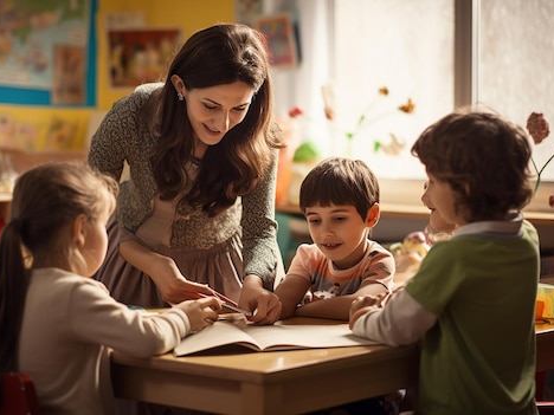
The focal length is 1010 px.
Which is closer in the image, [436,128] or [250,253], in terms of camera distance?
[436,128]

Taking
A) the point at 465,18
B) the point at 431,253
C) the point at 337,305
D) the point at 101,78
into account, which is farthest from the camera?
the point at 101,78

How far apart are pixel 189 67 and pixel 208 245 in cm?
45

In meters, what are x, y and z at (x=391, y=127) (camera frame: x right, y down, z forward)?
(0.47, -0.33, 4.17)

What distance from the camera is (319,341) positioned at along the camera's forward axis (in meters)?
1.87

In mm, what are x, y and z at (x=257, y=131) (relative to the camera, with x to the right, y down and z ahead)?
(-47, -184, 2445)

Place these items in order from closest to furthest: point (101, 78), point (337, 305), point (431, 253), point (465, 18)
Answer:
1. point (431, 253)
2. point (337, 305)
3. point (465, 18)
4. point (101, 78)

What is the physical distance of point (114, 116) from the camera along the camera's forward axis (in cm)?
239

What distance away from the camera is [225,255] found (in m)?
2.49

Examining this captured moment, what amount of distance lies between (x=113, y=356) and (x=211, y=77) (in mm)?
723

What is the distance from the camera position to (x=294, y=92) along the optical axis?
4414 mm

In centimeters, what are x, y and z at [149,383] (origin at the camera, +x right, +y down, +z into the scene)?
(-22, 31, 177)

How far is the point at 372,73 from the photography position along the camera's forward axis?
13.9 feet

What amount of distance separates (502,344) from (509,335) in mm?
22

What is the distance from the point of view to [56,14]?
4734 mm

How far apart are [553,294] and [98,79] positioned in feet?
10.4

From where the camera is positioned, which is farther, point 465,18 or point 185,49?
point 465,18

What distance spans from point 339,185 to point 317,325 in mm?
323

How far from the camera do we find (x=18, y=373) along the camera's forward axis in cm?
171

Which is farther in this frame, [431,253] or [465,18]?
[465,18]

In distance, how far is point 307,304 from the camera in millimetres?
2218

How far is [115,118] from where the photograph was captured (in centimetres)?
239

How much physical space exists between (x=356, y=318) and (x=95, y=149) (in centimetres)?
81
